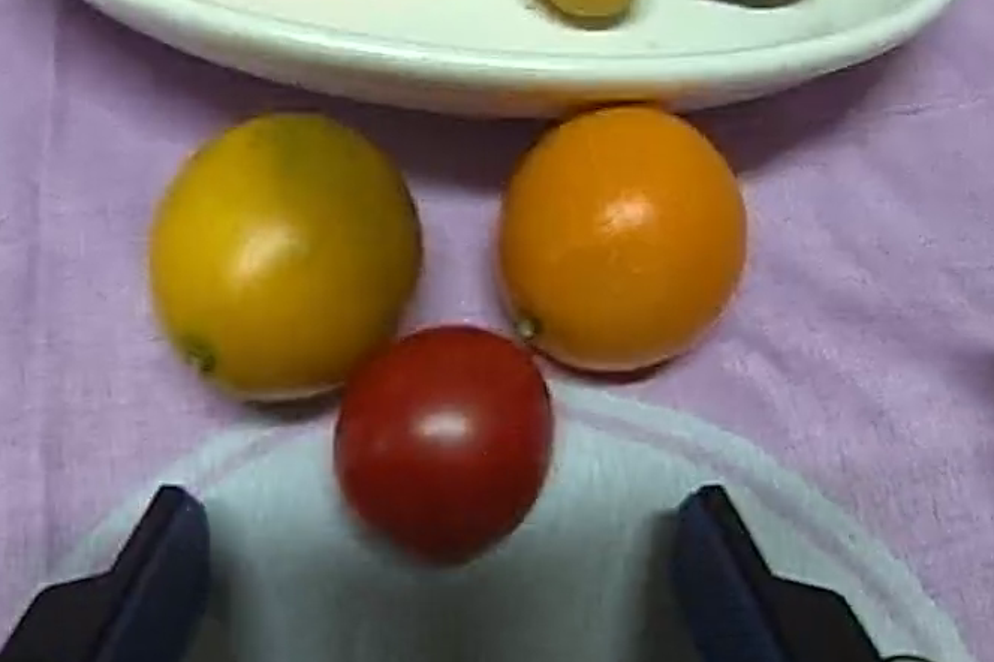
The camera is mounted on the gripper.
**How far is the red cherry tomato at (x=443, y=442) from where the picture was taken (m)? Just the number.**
0.110

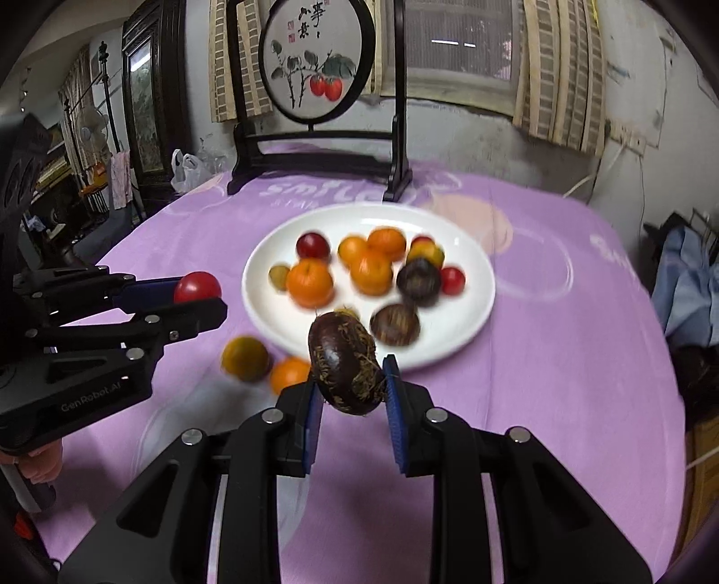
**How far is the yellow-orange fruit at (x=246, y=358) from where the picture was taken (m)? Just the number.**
0.201

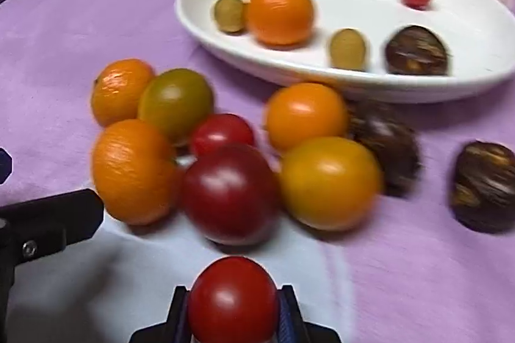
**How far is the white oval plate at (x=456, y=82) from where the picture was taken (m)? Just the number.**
0.148

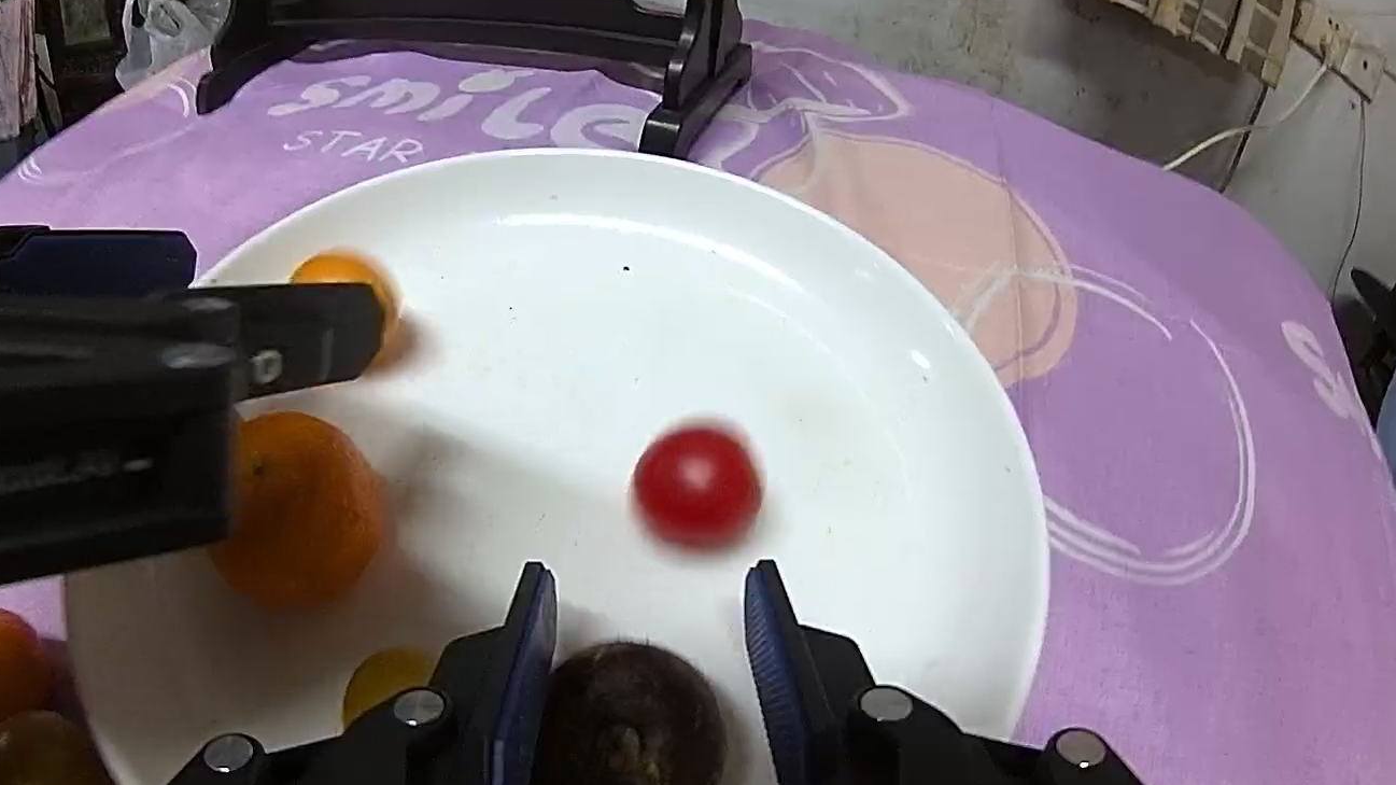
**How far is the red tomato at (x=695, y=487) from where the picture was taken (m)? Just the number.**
0.145

